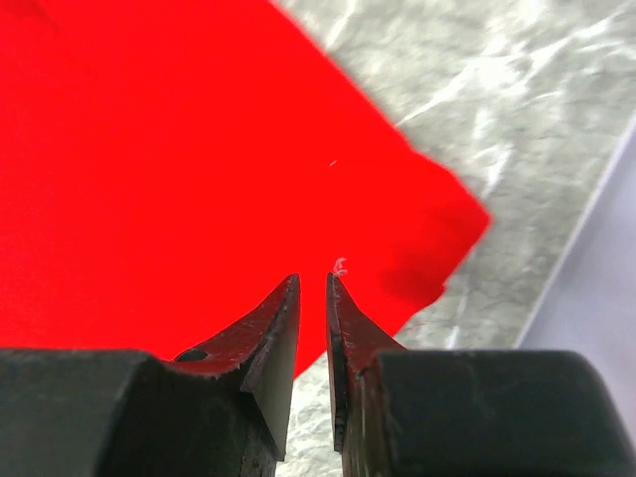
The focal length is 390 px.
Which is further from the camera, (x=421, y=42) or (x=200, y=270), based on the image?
(x=200, y=270)

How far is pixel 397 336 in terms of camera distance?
0.238 metres

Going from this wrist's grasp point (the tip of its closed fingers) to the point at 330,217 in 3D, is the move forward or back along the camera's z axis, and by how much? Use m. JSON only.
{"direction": "forward", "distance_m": 0.062}

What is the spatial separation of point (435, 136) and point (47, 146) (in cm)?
20.4

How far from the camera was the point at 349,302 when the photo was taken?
114mm

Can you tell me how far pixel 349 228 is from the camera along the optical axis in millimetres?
212

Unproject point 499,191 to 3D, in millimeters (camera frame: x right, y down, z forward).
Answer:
(96, -25, 216)

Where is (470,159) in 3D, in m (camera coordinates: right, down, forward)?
(0.078, -0.042, 0.211)

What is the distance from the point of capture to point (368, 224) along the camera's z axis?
0.210 m

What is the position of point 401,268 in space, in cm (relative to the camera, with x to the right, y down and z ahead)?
(4.2, 1.8, 21.5)

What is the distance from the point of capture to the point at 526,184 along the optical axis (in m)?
0.215

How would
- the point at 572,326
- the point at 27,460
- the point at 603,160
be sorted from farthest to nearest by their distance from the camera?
the point at 572,326 > the point at 603,160 > the point at 27,460

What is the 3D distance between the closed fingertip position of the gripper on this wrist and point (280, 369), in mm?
55

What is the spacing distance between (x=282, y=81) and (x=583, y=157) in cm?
16.8

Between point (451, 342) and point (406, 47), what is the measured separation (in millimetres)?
171

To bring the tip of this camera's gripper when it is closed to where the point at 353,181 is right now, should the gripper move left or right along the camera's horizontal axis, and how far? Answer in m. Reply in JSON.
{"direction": "right", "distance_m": 0.020}

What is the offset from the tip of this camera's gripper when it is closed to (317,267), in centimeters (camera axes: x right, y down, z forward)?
(0.1, -0.1, 7.0)

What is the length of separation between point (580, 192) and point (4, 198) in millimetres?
317

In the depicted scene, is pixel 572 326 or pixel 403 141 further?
pixel 572 326

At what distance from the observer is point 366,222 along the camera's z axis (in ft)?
0.690

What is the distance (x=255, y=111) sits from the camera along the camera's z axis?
198mm

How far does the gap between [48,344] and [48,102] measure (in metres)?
0.139

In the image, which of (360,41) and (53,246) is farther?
(53,246)

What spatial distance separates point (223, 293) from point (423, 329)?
122mm

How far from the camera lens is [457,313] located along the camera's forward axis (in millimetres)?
235

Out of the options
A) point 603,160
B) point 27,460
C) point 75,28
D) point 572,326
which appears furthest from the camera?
point 572,326

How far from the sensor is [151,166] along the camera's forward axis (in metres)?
0.205
